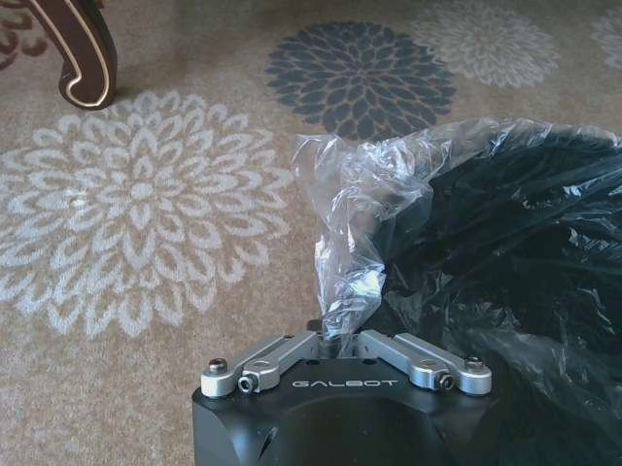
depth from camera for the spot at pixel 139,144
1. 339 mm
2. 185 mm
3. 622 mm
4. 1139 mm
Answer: 3.
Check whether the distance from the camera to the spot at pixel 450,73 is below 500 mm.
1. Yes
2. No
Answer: 2.
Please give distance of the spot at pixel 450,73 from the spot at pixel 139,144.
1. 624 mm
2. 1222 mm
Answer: 1.
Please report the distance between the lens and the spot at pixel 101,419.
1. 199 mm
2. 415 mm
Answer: 2.
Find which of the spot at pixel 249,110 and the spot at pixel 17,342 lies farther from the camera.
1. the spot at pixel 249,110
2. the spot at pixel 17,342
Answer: 1.
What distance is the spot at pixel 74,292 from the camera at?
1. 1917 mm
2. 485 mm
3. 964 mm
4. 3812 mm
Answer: 2.
